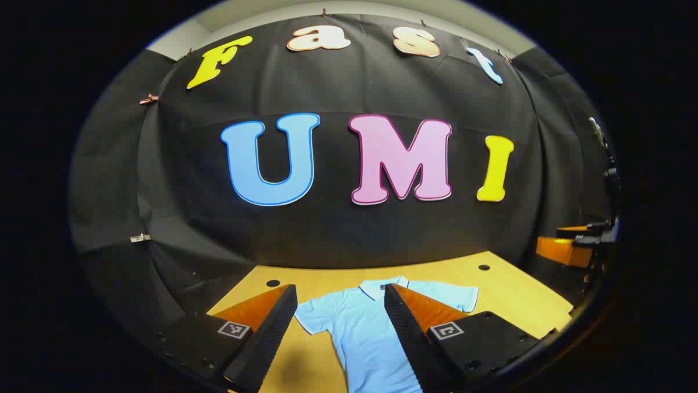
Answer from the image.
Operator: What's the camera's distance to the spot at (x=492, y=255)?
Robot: around 0.616 m
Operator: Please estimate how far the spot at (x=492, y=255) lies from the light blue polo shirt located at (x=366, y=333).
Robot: around 0.678 m
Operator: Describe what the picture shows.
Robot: A fisheye view shows a gripper over a light blue polo shirt on a yellowish table, with colourful letters spelling "Fast UMI" on a black curtain behind.
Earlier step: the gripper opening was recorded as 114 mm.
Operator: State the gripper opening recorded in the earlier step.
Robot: The recorded gripper opening was 114 mm.
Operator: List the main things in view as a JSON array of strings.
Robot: ["polo shirt", "table", "black curtain", "colourful letters", "gripper fingers"]
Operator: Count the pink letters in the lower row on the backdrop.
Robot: One pink letter
